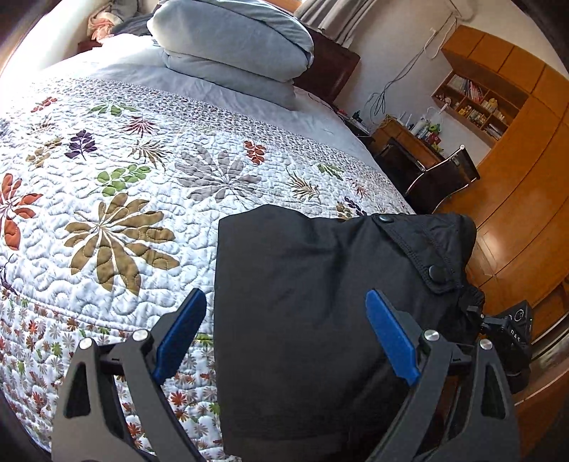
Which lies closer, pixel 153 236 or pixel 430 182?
pixel 153 236

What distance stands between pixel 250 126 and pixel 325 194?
324 mm

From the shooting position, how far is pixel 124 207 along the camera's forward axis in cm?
22.5

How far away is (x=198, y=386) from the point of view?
150mm

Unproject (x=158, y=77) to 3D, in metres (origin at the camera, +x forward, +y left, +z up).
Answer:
(0.546, 0.473, 0.575)

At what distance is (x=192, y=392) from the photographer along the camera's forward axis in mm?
143

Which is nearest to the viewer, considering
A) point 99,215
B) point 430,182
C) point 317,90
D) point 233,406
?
point 233,406

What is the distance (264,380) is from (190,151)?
0.414 metres

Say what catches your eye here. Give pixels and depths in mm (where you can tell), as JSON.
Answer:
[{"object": "quilt", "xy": [117, 199], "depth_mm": 224}, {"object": "black pants", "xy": [320, 284]}, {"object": "bed", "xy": [106, 221], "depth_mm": 195}]

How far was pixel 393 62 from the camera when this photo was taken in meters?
1.536

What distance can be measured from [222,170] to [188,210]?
14.5cm

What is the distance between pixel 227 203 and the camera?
33.9 centimetres

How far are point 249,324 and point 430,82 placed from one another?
2.967 meters

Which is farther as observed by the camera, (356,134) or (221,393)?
(356,134)

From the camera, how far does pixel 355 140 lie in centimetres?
114.9

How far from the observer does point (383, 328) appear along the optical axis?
92mm

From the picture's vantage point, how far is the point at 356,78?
66.31 inches

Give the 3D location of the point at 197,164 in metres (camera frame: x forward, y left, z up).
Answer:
(0.378, 0.169, 0.132)
